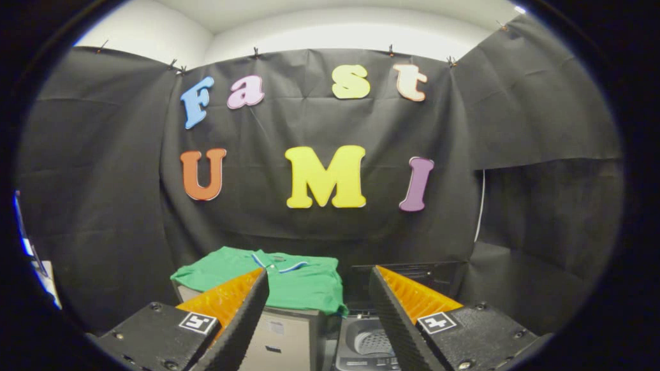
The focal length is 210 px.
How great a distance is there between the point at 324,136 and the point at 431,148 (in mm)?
505

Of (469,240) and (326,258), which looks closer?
(326,258)

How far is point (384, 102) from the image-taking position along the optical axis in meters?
0.866

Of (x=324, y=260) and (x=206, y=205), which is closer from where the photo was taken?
(x=324, y=260)

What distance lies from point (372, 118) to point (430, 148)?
0.319 meters

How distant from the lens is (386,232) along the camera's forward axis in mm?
940

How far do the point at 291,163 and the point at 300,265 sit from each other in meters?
0.557

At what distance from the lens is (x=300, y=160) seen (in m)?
0.923

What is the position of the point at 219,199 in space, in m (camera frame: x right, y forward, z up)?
(-0.580, 0.971, -0.084)

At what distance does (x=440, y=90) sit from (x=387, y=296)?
3.595 feet

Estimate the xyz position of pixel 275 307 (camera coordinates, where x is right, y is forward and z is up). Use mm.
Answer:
(-100, 308, -261)

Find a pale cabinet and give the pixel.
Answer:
(282, 350)

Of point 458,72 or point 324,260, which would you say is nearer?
point 324,260

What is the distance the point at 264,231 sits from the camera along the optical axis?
3.172 ft

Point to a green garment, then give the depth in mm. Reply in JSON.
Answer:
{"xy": [292, 280], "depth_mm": 434}

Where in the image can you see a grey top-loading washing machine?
(365,363)

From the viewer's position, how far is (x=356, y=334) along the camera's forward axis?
44.9 cm

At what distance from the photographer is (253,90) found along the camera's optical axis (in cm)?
91.5

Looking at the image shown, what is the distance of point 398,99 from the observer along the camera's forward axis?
85.1cm

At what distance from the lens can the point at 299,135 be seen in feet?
2.997
